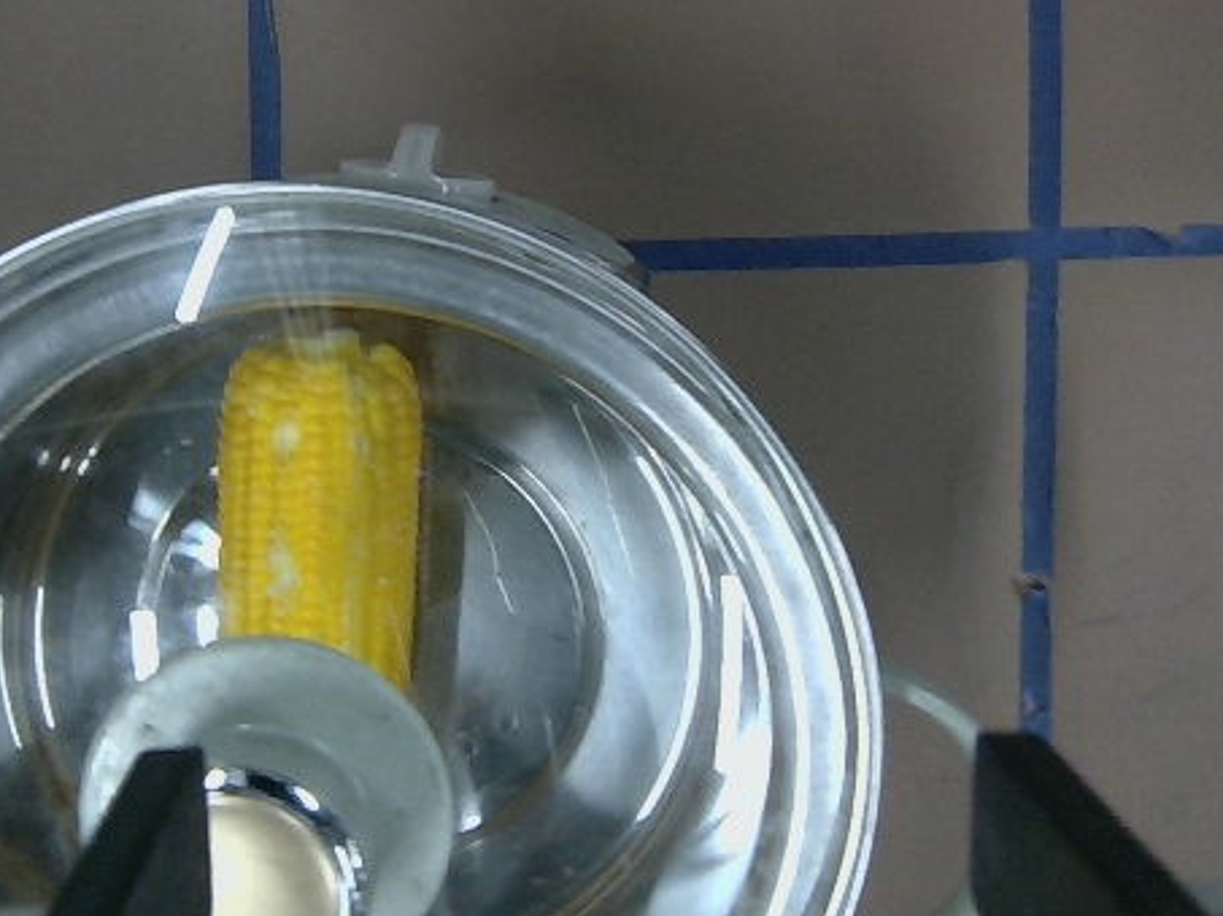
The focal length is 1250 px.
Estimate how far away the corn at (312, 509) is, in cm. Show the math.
Real size ≈ 5.0 cm
Opposite edges: (220, 509), (417, 509)
Size in the image = 417 - 220 = 197 px
Distance = focal length * real size / size in the image = 1250 * 5.0 / 197 = 31.7 cm
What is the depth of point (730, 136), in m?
0.39
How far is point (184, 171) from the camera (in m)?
0.40
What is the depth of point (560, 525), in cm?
37.0
